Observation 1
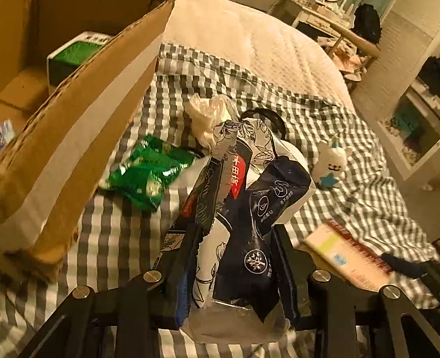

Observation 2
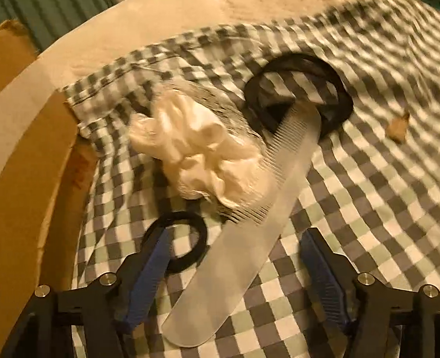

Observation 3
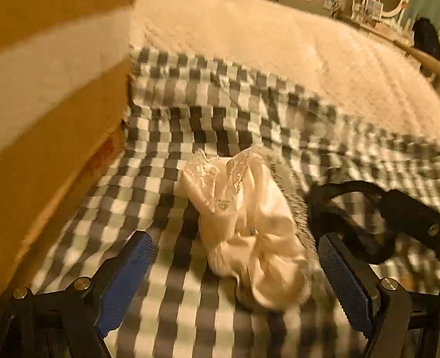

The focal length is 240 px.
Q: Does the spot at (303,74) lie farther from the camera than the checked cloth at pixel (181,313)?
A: yes
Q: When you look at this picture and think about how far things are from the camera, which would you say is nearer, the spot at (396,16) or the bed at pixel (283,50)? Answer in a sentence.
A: The closer one is the bed at pixel (283,50).
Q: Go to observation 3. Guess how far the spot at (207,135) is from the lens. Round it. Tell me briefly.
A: Looks like 7 inches.
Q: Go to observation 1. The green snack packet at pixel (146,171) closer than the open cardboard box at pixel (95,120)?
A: no
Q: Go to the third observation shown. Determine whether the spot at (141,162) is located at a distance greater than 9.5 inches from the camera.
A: no
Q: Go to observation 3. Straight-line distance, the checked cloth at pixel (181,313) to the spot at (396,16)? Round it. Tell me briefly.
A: About 100 inches.
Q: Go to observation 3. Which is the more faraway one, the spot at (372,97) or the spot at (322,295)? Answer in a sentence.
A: The spot at (372,97) lies farther out.
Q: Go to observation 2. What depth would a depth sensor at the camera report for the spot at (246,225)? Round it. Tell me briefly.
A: Somewhere near 5 inches.
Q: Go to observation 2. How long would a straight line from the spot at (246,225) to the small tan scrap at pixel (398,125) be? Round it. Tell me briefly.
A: Approximately 5 inches.
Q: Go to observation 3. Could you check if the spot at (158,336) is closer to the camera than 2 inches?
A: no
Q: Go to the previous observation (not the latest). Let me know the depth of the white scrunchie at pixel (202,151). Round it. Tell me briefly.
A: Approximately 5 inches.
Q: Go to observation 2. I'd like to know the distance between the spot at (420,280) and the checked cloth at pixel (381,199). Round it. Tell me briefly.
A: About 2 inches.
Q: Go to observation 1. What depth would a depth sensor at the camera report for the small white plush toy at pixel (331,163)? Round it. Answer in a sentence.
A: That's 12 inches.
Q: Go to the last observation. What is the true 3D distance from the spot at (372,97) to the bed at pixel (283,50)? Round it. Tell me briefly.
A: Just about 5 inches.
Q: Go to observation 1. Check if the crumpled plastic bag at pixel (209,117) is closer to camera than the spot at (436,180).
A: yes
